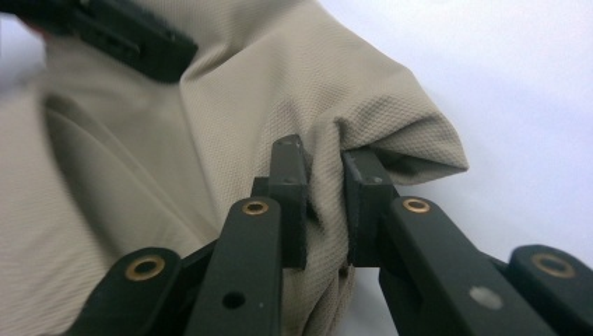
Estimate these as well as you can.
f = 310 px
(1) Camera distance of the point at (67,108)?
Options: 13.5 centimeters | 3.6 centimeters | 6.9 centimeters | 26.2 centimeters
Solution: 13.5 centimeters
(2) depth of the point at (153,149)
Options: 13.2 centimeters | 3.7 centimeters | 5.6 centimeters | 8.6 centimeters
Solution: 13.2 centimeters
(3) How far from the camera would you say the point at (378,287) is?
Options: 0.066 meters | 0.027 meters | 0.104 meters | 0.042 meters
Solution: 0.104 meters
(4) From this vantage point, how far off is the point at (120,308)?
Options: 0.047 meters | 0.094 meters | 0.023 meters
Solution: 0.047 meters
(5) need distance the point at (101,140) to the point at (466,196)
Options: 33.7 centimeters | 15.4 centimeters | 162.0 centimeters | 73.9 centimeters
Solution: 15.4 centimeters
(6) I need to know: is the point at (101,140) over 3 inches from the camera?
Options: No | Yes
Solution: Yes
